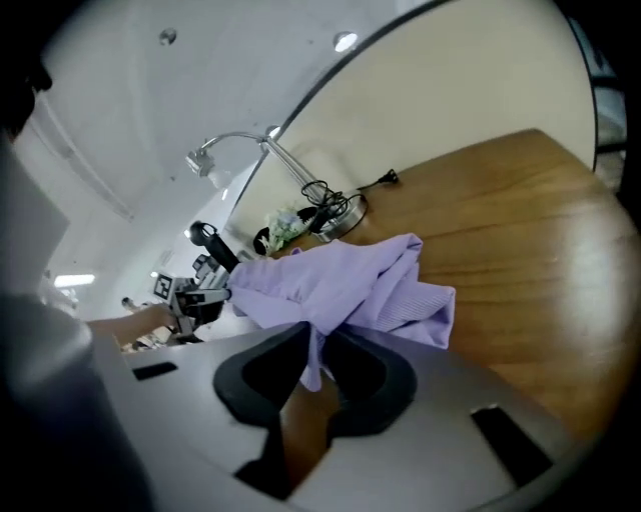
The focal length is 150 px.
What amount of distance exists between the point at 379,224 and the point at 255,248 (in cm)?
48.4

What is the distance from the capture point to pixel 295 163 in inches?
10.93

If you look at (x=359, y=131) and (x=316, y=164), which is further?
(x=316, y=164)

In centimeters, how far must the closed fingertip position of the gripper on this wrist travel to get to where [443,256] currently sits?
15.2

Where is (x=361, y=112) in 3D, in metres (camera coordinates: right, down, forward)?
(0.085, -0.284, 0.240)

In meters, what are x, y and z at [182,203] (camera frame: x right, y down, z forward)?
(-3.671, -1.261, 3.125)

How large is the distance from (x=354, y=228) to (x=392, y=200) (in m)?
0.09

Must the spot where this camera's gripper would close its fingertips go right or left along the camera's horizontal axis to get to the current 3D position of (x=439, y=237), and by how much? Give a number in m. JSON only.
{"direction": "right", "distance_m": 0.150}

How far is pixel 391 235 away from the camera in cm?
21.5

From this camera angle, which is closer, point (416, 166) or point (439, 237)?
point (439, 237)

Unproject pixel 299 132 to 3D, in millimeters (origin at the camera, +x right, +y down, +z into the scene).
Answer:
(-51, -303, 328)

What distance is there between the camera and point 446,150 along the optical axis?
0.22 metres

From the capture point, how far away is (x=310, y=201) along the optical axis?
317 mm

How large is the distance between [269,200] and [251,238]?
1.791 ft

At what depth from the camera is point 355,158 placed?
1.087 ft

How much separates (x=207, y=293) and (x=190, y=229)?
80.3 centimetres

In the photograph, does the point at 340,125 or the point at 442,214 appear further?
the point at 340,125

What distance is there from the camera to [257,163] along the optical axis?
47.7 centimetres

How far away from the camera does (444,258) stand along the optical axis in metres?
0.14

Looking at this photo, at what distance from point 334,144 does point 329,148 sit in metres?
0.02

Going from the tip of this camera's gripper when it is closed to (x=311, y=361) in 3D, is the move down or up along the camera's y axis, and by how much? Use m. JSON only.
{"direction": "down", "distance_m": 0.027}

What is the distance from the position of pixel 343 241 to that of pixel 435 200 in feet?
0.58

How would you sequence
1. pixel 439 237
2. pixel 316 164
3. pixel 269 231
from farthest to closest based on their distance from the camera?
pixel 269 231, pixel 316 164, pixel 439 237

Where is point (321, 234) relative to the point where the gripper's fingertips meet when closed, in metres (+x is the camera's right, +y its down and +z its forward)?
(0.009, -0.088, 0.219)

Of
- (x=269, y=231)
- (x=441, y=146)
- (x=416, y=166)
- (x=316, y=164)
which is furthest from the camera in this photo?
(x=269, y=231)

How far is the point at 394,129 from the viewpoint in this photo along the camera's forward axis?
241 millimetres

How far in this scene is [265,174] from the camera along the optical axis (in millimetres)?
495
